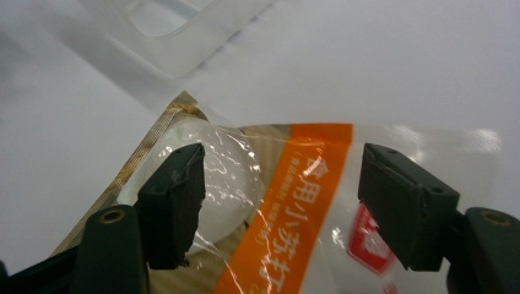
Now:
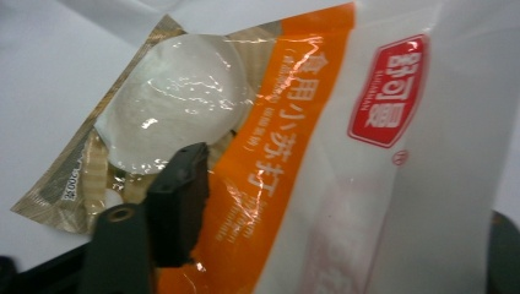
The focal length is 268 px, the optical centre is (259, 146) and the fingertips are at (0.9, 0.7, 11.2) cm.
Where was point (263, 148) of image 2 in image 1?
[271, 242]
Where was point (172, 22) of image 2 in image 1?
[189, 97]
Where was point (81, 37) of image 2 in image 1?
[99, 94]
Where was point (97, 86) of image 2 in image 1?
[117, 150]
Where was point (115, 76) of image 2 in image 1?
[136, 144]
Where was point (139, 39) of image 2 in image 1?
[156, 107]
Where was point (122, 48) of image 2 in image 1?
[139, 111]
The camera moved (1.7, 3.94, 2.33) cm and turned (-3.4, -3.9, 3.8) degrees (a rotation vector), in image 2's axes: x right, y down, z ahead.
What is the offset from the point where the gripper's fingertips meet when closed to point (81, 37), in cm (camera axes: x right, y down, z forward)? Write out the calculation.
Match in image 1: (99, 94)
Lens distortion: small
Corrected for the turn = (99, 94) rotated by (3.4, 3.9, -3.8) degrees = (118, 90)
Disparity in y = 90 - 37 = 53 px
Pixels from centre = 90 - 146 = -56 px
Depth = (focal length * move down - pixels from centre * move ahead) / disparity = (268 * 3.94 - (-56) * 2.33) / 53 = (1055.92 - (-130.48)) / 53 = 1186.4 / 53 = 22.4 cm
Right of the camera: about -15.0 cm
Down from the camera: about -9.3 cm
Offset = (right, down, depth) - fingertips = (-15.0, -9.3, 22.4) - (0.9, 0.7, 11.2) = (-15.9, -10.0, 11.2) cm
Between the fingers? no
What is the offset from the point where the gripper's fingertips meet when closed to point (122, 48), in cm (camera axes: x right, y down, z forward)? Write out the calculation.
Match in image 1: (139, 111)
Lens distortion: small
Corrected for the turn = (139, 111) rotated by (3.4, 3.9, -3.8) degrees = (157, 103)
Disparity in y = 103 - 48 = 55 px
Pixels from centre = 103 - 146 = -43 px
Depth = (focal length * move down - pixels from centre * move ahead) / disparity = (268 * 3.94 - (-43) * 2.33) / 55 = (1055.92 - (-100.19)) / 55 = 1156.11 / 55 = 21.0 cm
Right of the camera = (x - centre x) * depth / focal length = (122 - 259) * 21.0 / 268 = -10.7 cm
Down from the camera = (y - centre y) * depth / focal length = (48 - 146) * 21.0 / 268 = -7.7 cm
Offset = (right, down, depth) - fingertips = (-10.7, -7.7, 21.0) - (0.9, 0.7, 11.2) = (-11.6, -8.4, 9.8) cm
Between the fingers? no
